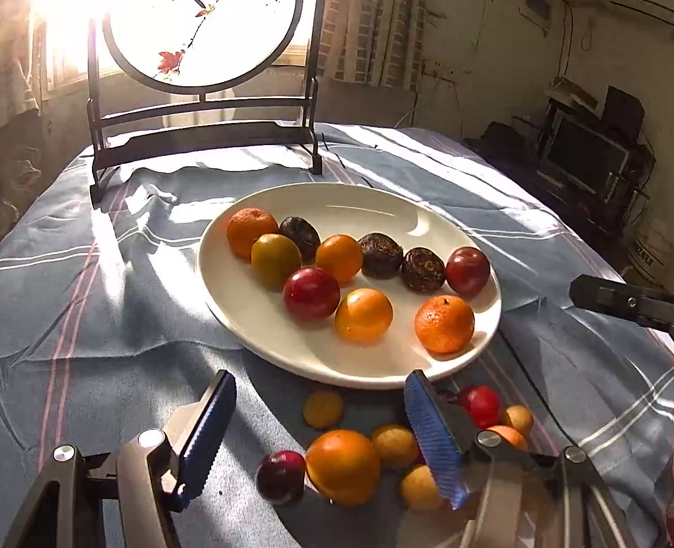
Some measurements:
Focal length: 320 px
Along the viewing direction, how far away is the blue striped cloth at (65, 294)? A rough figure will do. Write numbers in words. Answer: two hundred eleven millimetres
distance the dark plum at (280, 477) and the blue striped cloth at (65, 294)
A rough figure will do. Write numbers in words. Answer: two hundred fifty-one millimetres
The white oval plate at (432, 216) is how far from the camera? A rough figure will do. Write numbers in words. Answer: three hundred forty-one millimetres
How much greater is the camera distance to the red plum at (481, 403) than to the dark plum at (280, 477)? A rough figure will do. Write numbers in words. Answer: forty-four millimetres
